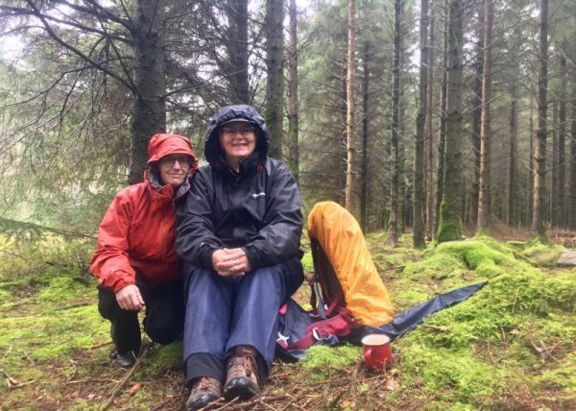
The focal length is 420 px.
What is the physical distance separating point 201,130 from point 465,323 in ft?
16.7

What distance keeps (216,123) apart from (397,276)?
12.5ft

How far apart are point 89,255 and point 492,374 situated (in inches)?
223

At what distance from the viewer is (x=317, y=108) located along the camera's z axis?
16.7m

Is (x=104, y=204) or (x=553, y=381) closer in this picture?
(x=553, y=381)

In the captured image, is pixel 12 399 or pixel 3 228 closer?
pixel 12 399

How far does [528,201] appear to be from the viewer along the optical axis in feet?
94.1

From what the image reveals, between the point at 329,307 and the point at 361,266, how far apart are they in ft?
1.53

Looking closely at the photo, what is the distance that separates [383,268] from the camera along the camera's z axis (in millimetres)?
6641

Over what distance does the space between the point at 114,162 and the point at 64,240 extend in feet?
4.63

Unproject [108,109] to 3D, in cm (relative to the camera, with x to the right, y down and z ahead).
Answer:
(-255, -135, 592)

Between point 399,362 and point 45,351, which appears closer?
point 399,362

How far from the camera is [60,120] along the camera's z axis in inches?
192

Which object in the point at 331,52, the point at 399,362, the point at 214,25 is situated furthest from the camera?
the point at 331,52

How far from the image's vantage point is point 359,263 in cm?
300

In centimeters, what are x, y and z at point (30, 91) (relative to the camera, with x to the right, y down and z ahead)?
(-323, -142, 523)

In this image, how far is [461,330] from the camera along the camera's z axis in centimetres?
277

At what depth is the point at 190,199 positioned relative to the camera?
295cm

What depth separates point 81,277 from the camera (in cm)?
595

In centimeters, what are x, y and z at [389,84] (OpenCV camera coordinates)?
(412, -494, 1702)

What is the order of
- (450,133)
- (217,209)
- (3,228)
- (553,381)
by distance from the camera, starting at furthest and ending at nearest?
1. (450,133)
2. (3,228)
3. (217,209)
4. (553,381)

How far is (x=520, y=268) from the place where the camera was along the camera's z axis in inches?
209

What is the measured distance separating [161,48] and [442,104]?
39.5ft
